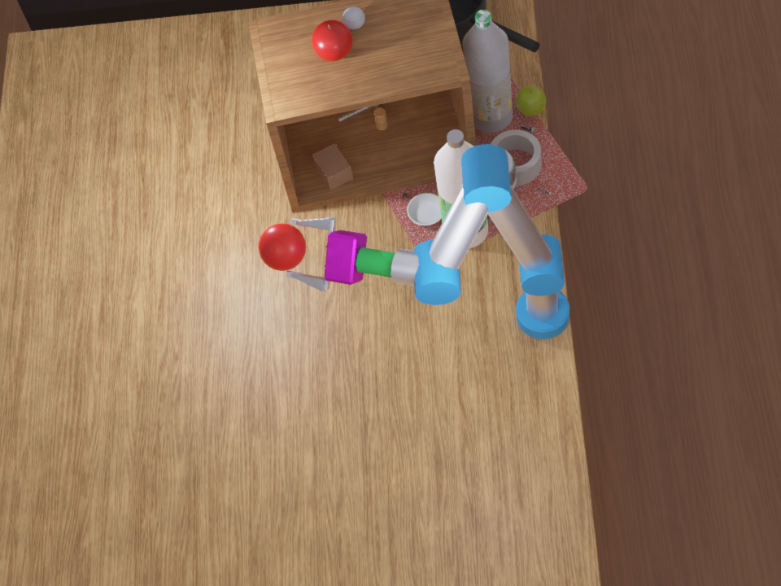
> Report the depth value at the box at 332,166. In m, please. A rough figure will do.
3.0 m.
> What's the 3D distance the ball at 353,18 to the box at 332,166? In m, please. A rough figure will do.
0.3 m.
> Give me the range from the camera to the bowl at 425,209. In m, please. A rough figure will do.
3.0 m.
> How far away from the viewer does the spot at pixel 283,194 sit? In m, please. A rough figure will do.
3.1 m.
> Taking depth into account, what's the distance between the spot at pixel 302,140 and the bowl at 425,209? In m, please. A rough figure will do.
0.3 m.
> Estimate how far from the lens the spot at pixel 405,194 is. In m, please. A rough figure will do.
3.0 m.
> how far between the spot at pixel 283,194 and the spot at pixel 351,90
In m, please. A rough figure will do.
0.4 m.
> Camera-to-spot at pixel 338,15 range? In m, please. A rough figure will do.
2.9 m.
